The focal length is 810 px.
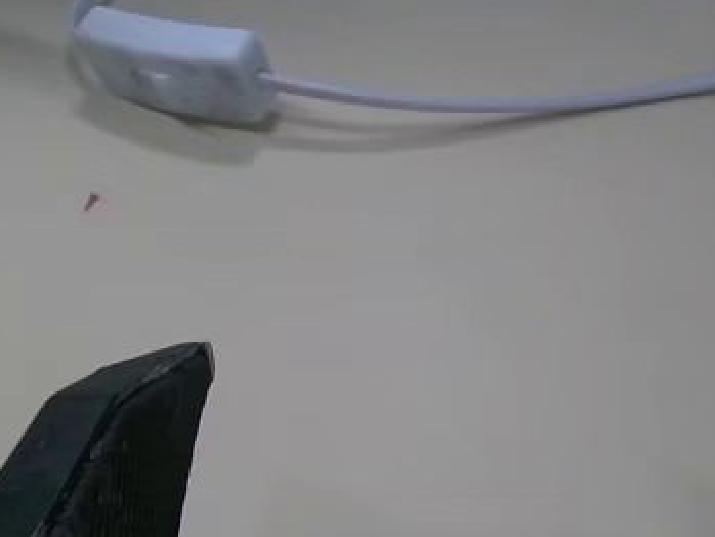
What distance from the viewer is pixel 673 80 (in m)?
0.240

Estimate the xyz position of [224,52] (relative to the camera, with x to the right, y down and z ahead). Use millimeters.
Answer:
(-36, -59, 227)

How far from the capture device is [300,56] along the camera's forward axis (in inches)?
10.37

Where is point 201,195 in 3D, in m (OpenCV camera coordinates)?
(-0.044, -0.021, 0.234)

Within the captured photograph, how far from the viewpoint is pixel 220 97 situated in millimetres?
239

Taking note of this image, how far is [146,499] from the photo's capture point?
0.265ft

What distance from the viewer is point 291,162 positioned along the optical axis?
0.238 m

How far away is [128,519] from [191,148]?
18.2 centimetres

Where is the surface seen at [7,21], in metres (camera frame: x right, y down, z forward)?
(-0.120, -0.085, 0.286)

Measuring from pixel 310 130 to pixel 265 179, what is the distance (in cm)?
2.2

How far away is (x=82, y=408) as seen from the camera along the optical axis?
0.076 metres

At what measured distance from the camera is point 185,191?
236 mm

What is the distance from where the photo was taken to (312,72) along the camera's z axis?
258 millimetres

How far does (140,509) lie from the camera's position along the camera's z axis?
3.10 inches
